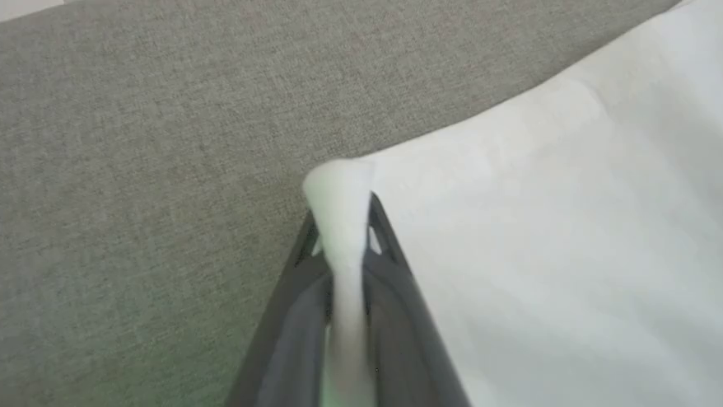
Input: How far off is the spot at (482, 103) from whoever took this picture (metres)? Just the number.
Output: 0.135
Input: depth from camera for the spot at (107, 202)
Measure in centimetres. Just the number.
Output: 10.7
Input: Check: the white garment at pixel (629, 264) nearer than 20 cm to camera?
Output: Yes.
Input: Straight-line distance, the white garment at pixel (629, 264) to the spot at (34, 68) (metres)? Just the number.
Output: 0.194
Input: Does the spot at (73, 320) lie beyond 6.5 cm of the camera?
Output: Yes.
